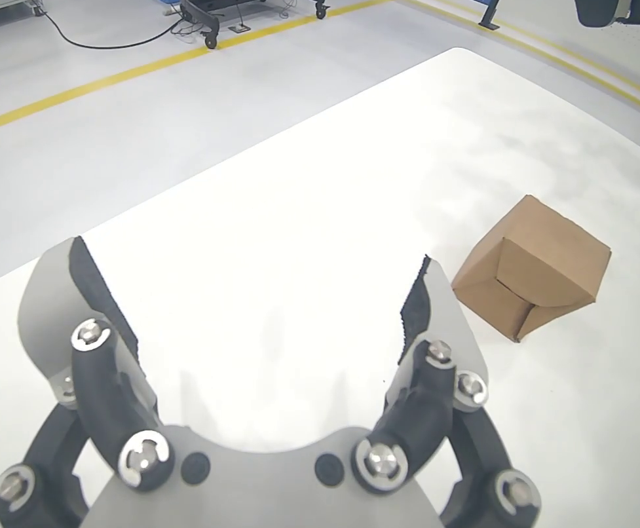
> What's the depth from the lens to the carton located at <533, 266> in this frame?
~26.9 cm
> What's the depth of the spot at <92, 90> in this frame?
~134.4 cm
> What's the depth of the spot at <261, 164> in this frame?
~37.4 cm
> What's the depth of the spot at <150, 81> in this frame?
~146.7 cm
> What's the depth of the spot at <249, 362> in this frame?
~25.2 cm
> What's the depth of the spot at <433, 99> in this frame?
~54.1 cm
